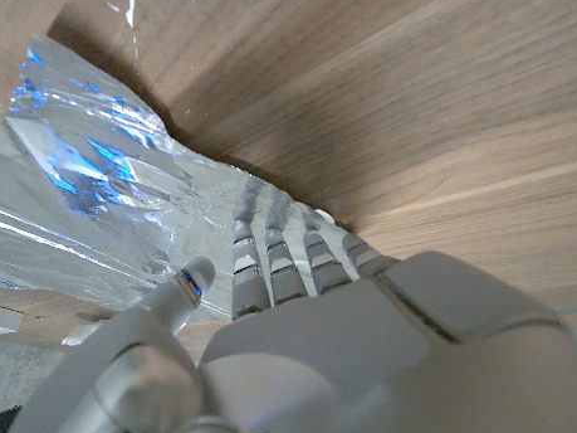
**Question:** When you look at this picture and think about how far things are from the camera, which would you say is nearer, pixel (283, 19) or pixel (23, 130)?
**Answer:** pixel (283, 19)

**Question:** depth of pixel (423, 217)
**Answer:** 7.5 in

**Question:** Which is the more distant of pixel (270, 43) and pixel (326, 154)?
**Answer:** pixel (326, 154)

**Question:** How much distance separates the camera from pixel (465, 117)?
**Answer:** 5.3 in

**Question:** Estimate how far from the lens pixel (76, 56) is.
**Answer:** 4.1 in

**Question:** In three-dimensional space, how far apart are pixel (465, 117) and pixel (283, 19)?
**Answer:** 3.5 in

